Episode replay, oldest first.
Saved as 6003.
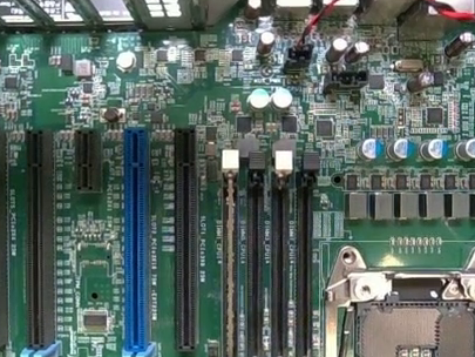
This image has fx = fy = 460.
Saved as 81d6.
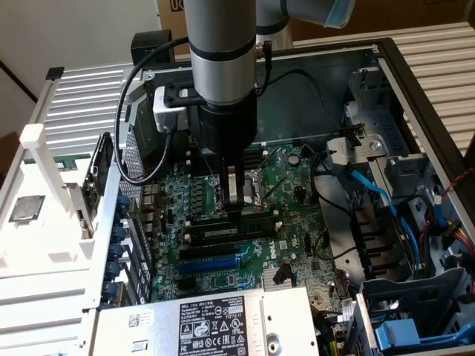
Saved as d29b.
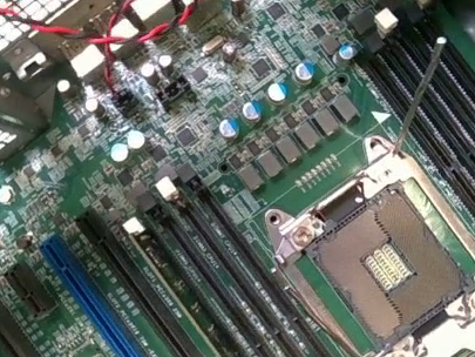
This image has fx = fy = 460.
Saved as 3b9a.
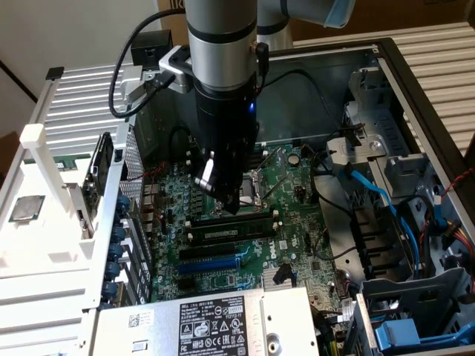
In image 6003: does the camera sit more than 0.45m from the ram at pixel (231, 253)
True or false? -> False
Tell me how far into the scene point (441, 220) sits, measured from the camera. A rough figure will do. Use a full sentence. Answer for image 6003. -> Looking through the camera, point (441, 220) is about 0.20m away.
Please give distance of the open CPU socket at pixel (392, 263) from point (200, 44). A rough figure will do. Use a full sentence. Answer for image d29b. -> The actual distance between the open CPU socket at pixel (392, 263) and point (200, 44) is close to 0.13m.
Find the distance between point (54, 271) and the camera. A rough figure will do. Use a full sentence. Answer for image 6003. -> Point (54, 271) sits 0.19m from the camera.
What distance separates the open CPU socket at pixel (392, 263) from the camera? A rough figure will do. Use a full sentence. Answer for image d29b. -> The distance from the camera to the open CPU socket at pixel (392, 263) is 0.21m.
